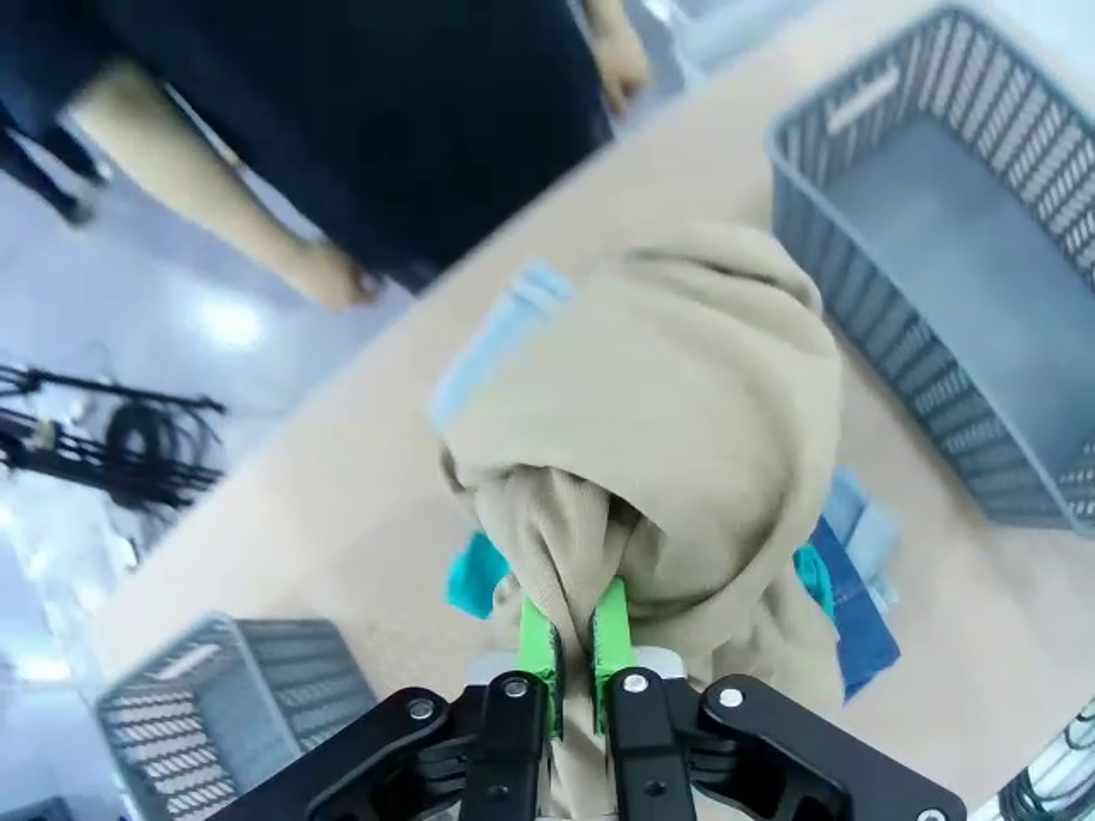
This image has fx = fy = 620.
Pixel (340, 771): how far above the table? 35.0 centimeters.
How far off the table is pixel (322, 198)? 4.6 centimeters.
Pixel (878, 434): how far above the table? 0.0 centimeters.
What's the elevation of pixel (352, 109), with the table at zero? 11.5 centimeters.
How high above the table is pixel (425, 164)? 2.5 centimeters.
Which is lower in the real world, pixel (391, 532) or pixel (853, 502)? Pixel (391, 532).
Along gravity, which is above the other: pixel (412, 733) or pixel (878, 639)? Pixel (412, 733).
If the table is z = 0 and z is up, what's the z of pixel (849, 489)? 2.1 centimeters.
